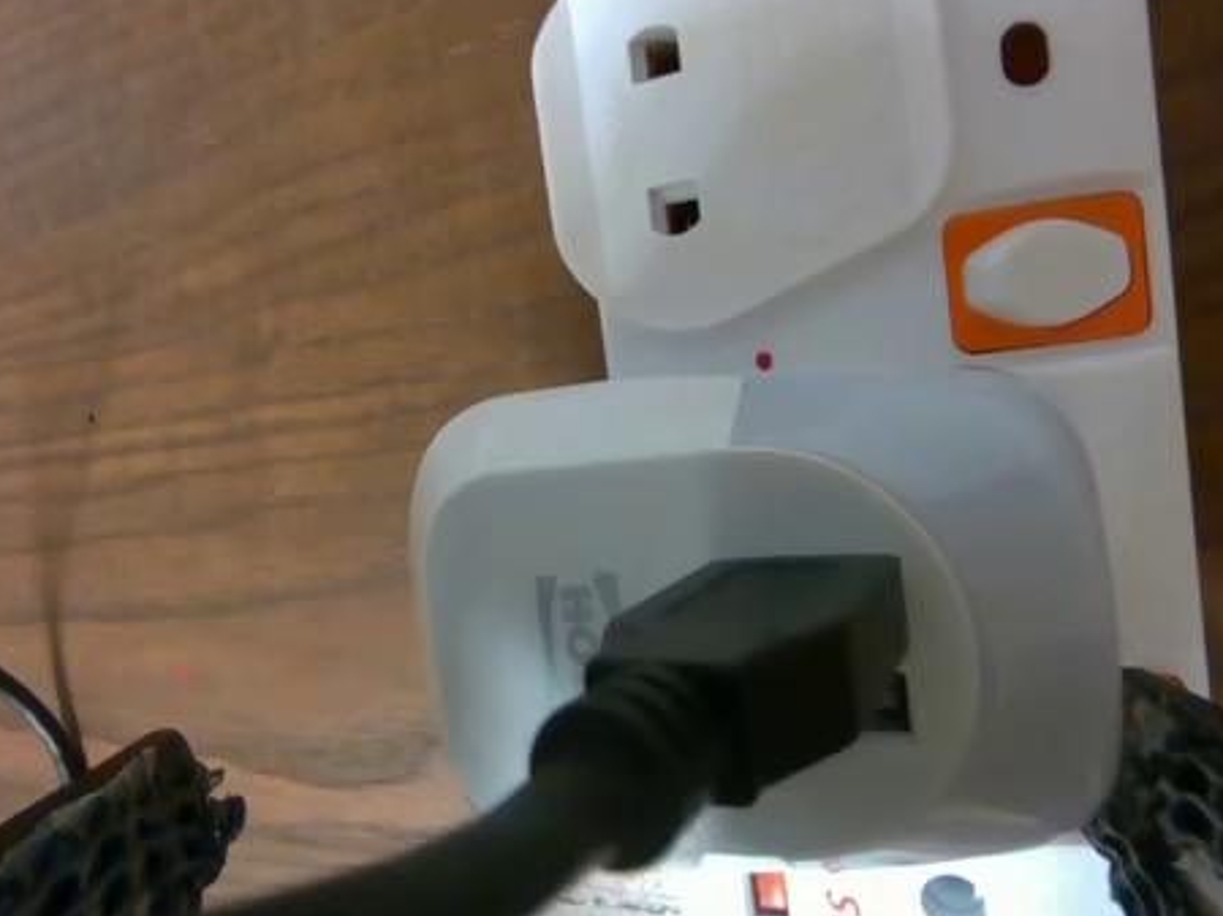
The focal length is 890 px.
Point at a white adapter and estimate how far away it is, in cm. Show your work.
Location: (854, 145)
Opposite edges: (466, 414), (1180, 414)
Size in pixels = 1180 - 466 = 714 px
Actual size ≈ 7.7 cm
Depth = focal length × actual size / size in pixels = 890 × 7.7 / 714 = 9.6 cm
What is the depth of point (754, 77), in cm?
9.8
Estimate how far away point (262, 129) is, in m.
0.160
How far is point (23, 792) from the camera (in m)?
0.211
